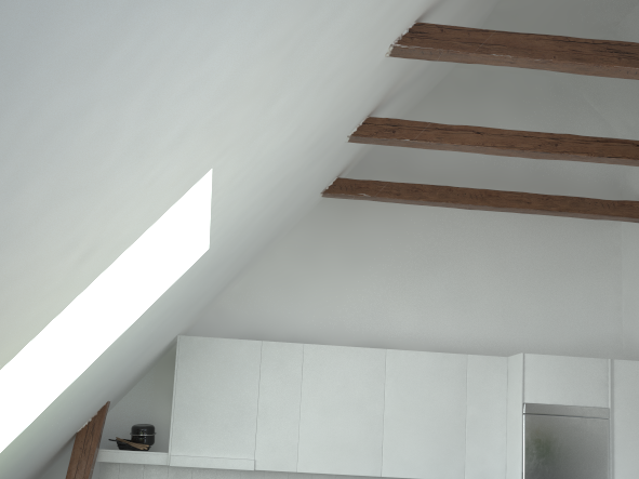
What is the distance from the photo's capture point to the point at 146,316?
4.93 metres

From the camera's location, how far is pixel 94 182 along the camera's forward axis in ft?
8.12

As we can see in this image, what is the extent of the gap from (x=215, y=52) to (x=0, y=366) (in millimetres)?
1409

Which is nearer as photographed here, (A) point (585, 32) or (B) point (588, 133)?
(A) point (585, 32)

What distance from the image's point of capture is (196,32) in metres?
2.23

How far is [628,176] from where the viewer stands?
7.79 m

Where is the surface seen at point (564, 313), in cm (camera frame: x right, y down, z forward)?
(194, 58, 761)

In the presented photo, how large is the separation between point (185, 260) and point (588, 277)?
159 inches

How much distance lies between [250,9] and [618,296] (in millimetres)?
5963

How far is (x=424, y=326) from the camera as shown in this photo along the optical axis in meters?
7.45

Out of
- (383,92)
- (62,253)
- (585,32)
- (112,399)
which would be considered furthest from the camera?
(585,32)

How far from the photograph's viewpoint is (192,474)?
7.00 meters

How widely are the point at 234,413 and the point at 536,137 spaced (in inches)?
109

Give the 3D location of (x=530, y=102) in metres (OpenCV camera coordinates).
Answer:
(1.73, -1.13, 7.96)

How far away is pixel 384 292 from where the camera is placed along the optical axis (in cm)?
747

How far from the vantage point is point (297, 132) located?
14.3 ft

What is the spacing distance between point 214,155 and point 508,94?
16.6ft

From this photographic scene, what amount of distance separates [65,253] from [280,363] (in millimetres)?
4139

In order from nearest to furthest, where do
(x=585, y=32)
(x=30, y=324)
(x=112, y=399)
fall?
(x=30, y=324)
(x=112, y=399)
(x=585, y=32)

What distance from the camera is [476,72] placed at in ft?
26.1

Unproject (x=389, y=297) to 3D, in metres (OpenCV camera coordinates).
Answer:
(0.55, 0.46, 7.47)
